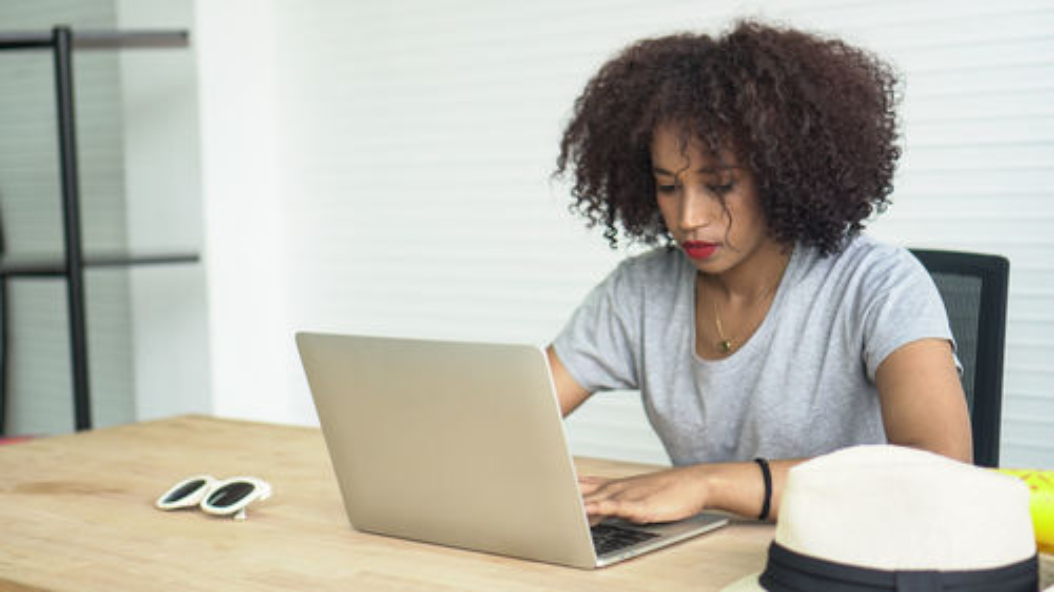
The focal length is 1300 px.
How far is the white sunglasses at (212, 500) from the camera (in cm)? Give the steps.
Edge pixels: (161, 495), (268, 498)
Actual span ~ 13.8 cm
Apparent span = sqrt((268 - 161)**2 + (498 - 495)**2) = 107 px
Distance = focal length * actual span / apparent span = 1300 * 13.8 / 107 = 167.7 cm
